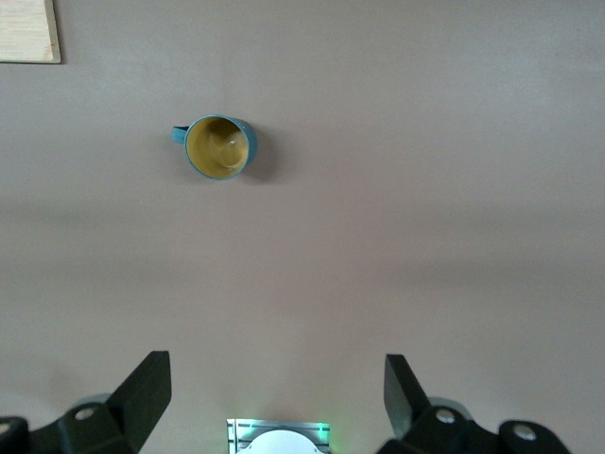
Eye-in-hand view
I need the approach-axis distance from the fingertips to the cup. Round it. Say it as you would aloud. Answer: forty centimetres
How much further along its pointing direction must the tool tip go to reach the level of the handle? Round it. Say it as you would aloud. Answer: thirty-three centimetres
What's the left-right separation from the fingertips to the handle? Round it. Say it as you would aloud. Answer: fifteen centimetres left
